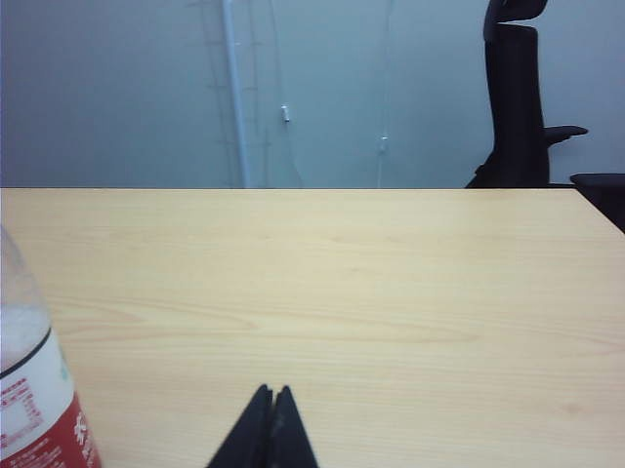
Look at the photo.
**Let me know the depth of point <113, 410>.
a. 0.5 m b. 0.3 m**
b. 0.3 m

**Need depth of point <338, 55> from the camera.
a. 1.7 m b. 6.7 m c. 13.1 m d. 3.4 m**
a. 1.7 m

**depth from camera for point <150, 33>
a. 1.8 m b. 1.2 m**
a. 1.8 m

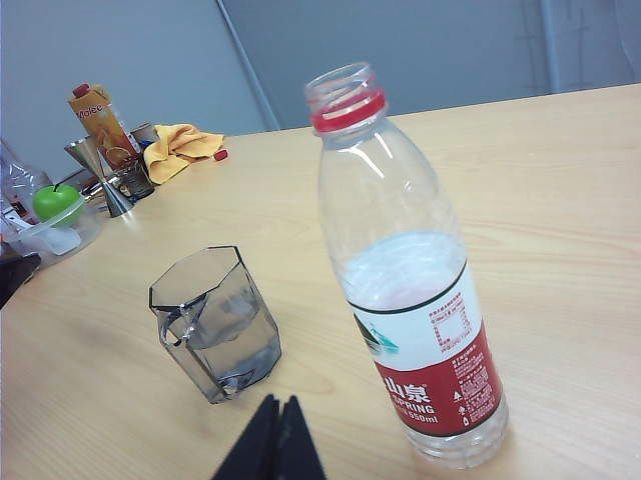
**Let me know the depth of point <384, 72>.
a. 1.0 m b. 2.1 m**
b. 2.1 m

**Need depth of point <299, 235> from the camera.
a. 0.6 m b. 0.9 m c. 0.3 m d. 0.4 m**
a. 0.6 m

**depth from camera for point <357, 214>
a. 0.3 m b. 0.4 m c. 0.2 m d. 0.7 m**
c. 0.2 m

